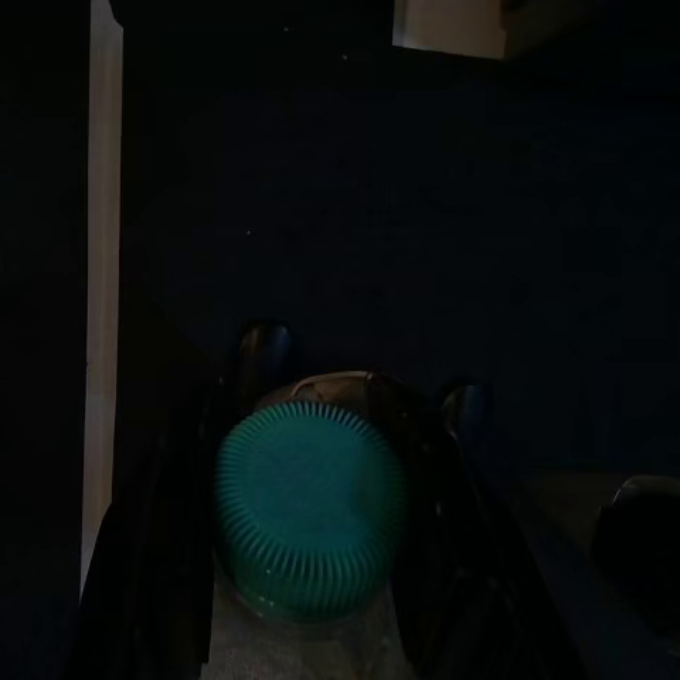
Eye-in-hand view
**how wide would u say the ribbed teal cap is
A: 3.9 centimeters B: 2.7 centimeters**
B

